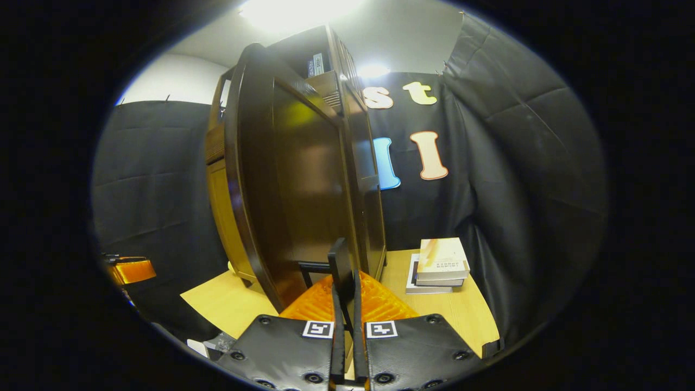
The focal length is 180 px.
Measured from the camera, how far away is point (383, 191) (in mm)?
911

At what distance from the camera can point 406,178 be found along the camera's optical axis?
2.947ft

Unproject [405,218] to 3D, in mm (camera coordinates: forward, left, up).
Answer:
(915, -313, -114)

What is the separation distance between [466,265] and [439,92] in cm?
116.4

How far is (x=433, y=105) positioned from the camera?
85.4cm

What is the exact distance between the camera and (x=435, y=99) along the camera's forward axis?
848 mm

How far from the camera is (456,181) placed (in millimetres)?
855

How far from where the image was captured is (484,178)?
712mm

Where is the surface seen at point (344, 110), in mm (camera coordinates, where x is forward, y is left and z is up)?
(323, 9, 213)

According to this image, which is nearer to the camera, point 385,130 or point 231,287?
point 231,287

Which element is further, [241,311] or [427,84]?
[427,84]

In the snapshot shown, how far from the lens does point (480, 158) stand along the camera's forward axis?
0.711 m

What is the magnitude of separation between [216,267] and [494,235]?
1822 mm

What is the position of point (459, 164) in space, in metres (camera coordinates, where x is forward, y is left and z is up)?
(0.836, -0.636, 0.231)

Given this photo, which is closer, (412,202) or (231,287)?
(231,287)

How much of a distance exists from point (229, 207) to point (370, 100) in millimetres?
1008

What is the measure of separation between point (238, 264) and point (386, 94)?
4.249 ft

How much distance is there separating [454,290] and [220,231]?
2.909 ft

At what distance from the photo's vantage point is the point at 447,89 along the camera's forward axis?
79.7cm

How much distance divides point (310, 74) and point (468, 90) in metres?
0.846

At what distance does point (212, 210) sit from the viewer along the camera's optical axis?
51.1cm

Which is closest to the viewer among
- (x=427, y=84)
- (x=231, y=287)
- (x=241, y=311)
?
(x=241, y=311)

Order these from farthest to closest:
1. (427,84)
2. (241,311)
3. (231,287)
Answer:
(427,84), (231,287), (241,311)
